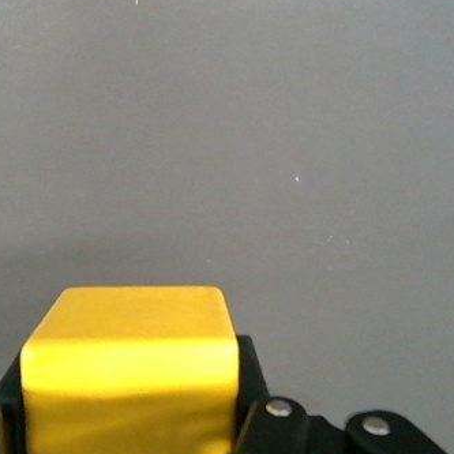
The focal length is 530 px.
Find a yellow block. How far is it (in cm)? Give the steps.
Location: (130, 368)
Edges: (25, 397), (235, 397)
Size in the image = 235 - 25 = 210 px
Real size ≈ 5.0 cm
Depth = focal length · real size / size in the image = 530 · 5.0 / 210 = 12.6 cm
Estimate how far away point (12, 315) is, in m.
0.580
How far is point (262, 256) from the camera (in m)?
0.557
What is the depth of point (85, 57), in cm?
52.0
